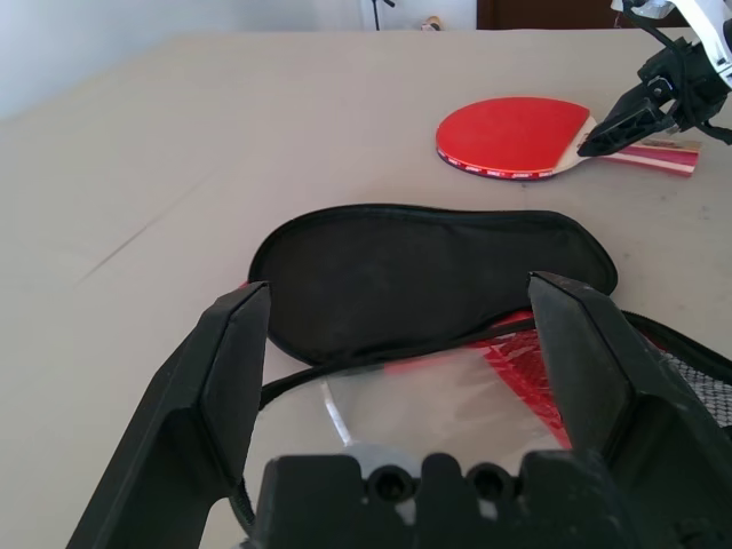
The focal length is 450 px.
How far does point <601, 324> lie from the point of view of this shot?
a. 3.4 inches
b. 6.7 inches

a

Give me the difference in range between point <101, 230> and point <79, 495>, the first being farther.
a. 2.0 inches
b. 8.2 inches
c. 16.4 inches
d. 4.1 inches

b

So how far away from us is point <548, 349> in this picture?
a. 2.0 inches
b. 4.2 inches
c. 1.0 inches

b

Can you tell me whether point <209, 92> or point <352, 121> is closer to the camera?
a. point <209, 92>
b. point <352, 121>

b

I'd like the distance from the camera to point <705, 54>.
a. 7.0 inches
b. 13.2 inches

b

